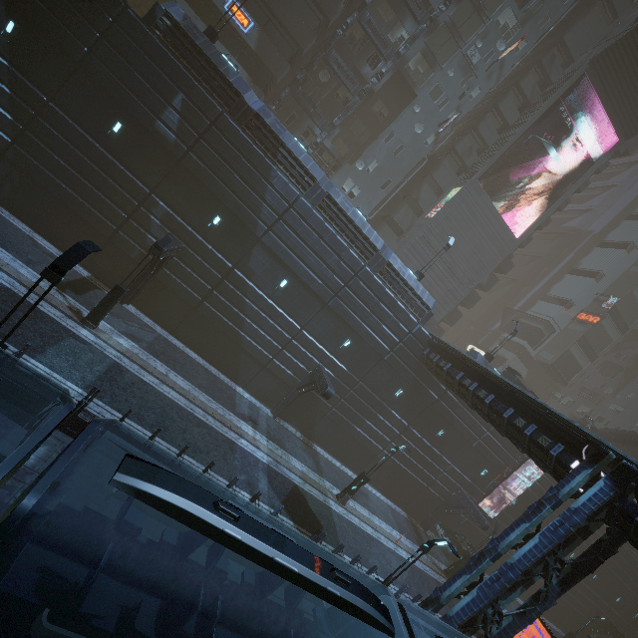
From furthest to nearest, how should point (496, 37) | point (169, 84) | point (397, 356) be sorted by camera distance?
point (496, 37) > point (397, 356) > point (169, 84)

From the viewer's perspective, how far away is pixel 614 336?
1902 inches

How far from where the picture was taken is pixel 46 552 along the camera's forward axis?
4840 millimetres

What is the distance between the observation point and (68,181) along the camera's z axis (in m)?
17.1

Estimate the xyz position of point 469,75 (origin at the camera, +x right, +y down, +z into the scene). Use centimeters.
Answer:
(1450, -2355, 3083)

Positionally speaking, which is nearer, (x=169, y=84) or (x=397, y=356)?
(x=169, y=84)

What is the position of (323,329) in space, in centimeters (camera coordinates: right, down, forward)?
(31, 72, 2208)

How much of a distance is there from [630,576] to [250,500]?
50799 millimetres

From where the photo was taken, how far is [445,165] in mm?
34156

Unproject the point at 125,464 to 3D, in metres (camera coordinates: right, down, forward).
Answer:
(-2.87, 2.14, 4.71)

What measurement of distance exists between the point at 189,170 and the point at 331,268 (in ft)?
32.6

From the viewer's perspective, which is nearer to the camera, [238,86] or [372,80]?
[238,86]

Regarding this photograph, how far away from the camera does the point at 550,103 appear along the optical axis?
3125 cm

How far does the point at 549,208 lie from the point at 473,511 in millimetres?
31299

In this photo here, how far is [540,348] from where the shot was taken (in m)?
49.8

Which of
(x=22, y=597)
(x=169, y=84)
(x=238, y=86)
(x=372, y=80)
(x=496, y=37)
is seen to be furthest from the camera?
(x=496, y=37)

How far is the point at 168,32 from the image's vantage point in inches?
646

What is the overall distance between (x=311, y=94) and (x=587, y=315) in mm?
49298

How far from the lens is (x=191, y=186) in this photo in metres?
18.3

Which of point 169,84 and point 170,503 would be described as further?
point 169,84

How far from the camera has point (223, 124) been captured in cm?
1755

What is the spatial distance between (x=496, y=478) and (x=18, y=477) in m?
33.3

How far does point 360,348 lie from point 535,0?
36375mm
